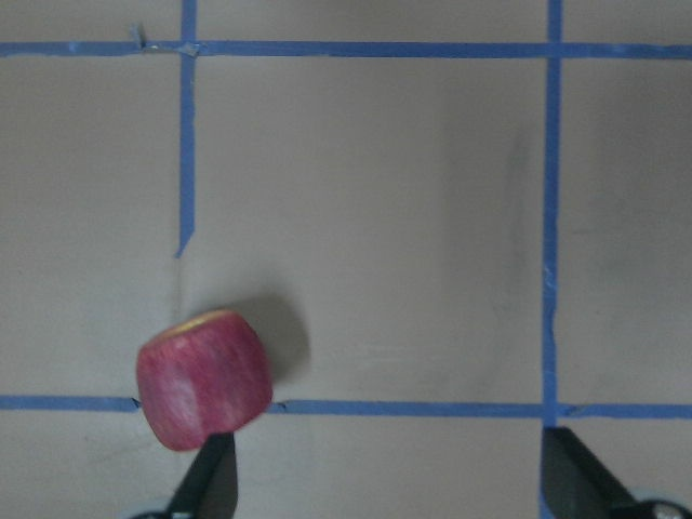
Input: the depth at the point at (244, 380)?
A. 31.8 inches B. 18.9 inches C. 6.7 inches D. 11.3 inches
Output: D.
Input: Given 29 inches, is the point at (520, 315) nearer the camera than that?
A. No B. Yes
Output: B.
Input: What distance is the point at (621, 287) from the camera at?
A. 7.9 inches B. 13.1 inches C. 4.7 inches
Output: B.
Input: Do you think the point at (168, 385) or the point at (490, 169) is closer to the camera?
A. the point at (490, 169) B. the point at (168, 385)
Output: B.
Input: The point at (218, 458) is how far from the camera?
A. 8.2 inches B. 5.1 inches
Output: B.
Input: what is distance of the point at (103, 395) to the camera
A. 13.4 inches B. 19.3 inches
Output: A.
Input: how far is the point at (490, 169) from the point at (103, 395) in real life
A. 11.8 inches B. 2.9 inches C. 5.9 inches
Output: A.
